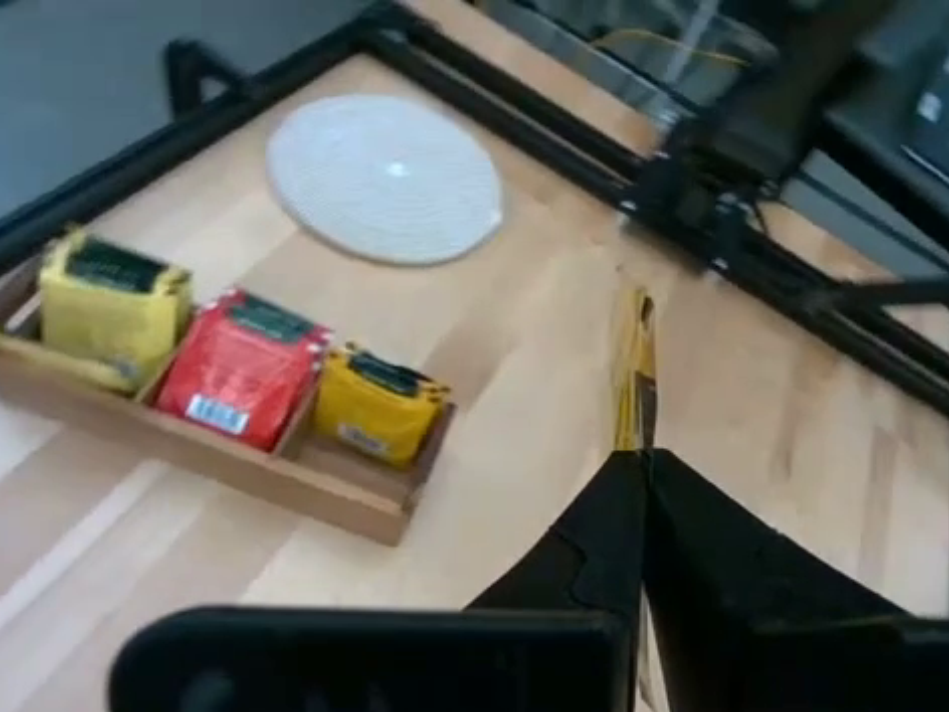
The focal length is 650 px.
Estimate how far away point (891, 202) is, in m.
0.810
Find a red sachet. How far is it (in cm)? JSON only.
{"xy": [248, 359], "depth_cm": 36.6}
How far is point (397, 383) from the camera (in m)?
0.370
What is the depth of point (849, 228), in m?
0.790
